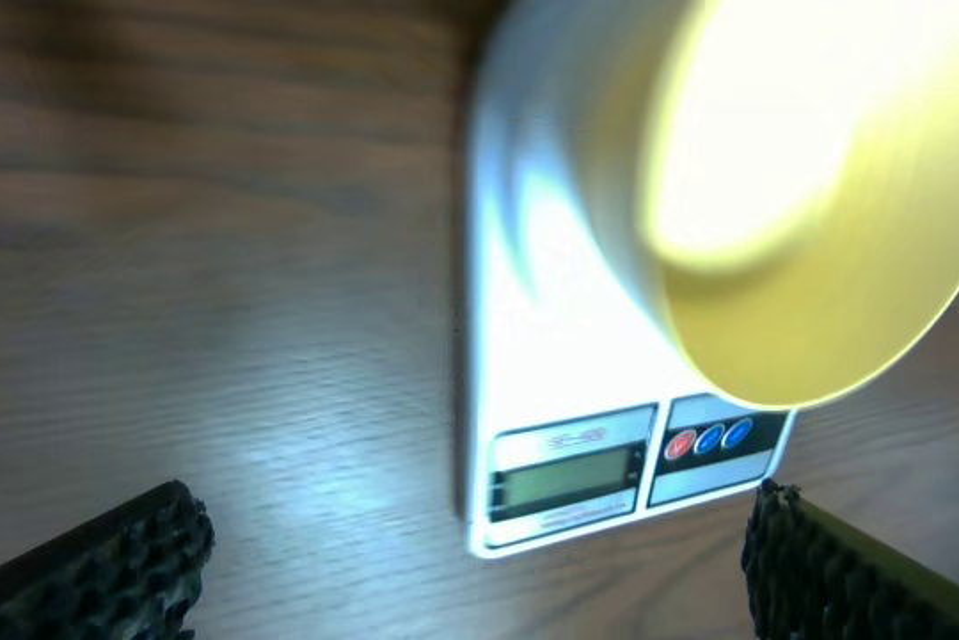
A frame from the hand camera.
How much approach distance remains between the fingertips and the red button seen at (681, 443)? 11.6 cm.
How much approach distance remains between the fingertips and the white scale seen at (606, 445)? 10.3 cm.
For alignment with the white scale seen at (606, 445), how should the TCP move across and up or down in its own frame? 4.7 cm right, 6.5 cm down.
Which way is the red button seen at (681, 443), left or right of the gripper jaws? Right.
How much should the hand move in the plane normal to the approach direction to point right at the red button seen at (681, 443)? 8.1 cm right, 7.4 cm down.
